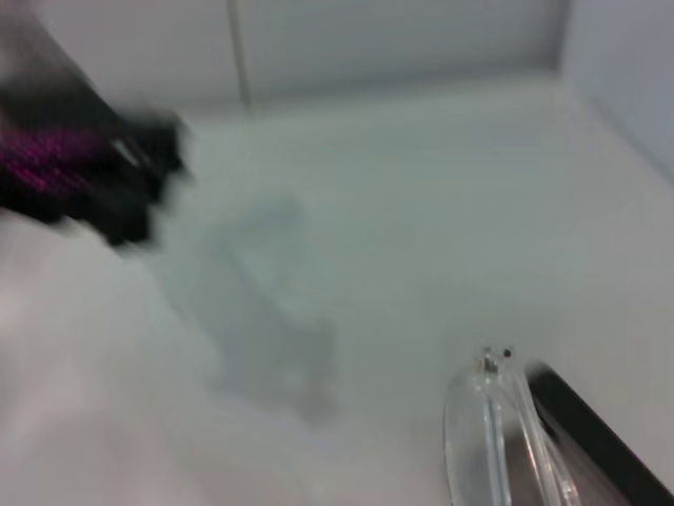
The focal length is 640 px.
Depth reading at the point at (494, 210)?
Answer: Around 21.3 inches.
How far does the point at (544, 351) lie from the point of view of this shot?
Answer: Around 16.9 inches.
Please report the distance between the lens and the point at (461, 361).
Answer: Around 16.7 inches.
